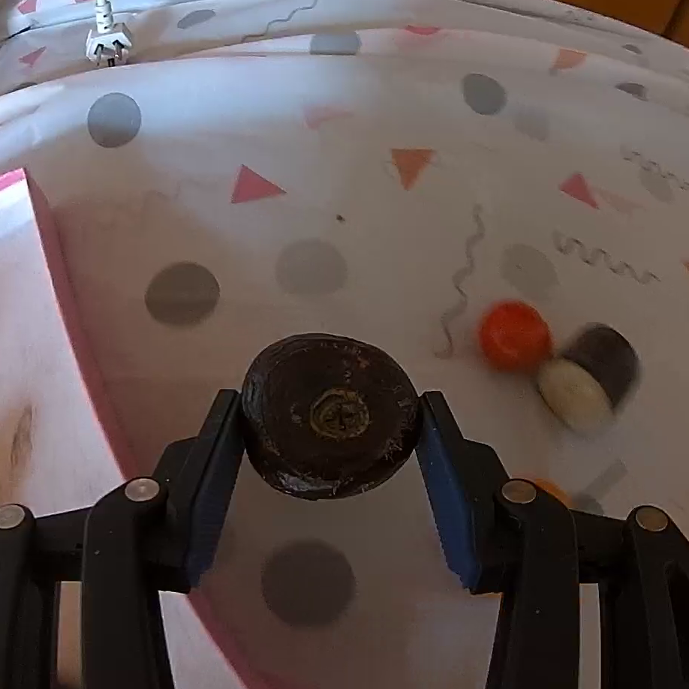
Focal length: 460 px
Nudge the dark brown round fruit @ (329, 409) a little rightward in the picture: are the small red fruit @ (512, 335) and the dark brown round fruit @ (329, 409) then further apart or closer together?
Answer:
closer together
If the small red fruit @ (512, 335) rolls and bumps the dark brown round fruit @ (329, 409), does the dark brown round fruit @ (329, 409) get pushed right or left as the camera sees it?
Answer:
left
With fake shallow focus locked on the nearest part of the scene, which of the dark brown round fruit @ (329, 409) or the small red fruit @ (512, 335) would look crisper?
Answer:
the dark brown round fruit
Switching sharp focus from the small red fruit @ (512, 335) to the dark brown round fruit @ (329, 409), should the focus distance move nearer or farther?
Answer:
nearer
